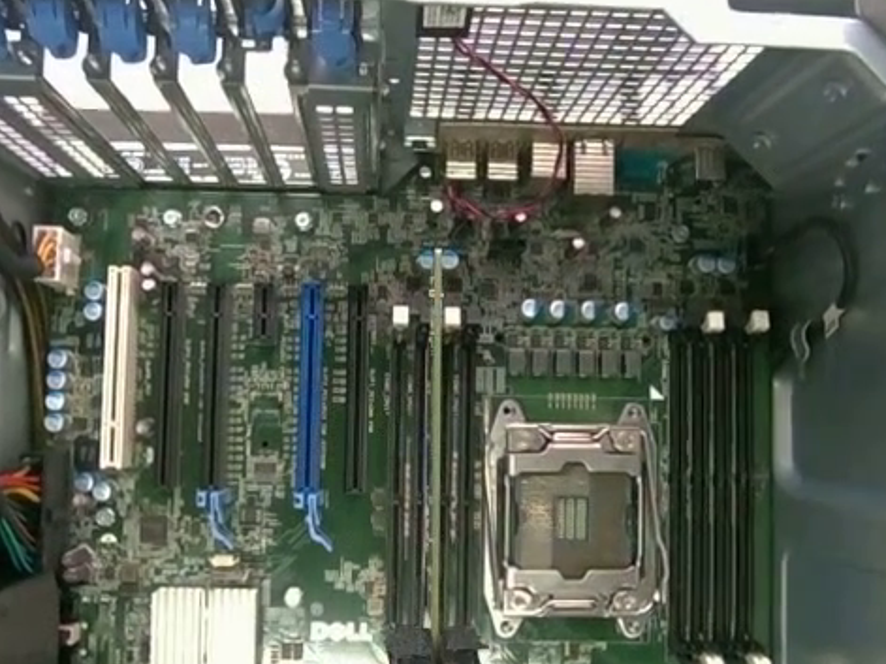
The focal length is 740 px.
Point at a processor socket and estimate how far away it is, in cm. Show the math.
Position in the image: (572, 529)
Edge pixels: (574, 426), (574, 616)
Apparent span = 616 - 426 = 190 px
Actual span ≈ 8.2 cm
Distance = focal length × actual span / apparent span = 740 × 8.2 / 190 = 31.9 cm
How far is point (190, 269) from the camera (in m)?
0.33
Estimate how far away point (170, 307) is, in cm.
32.1
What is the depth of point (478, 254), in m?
0.33
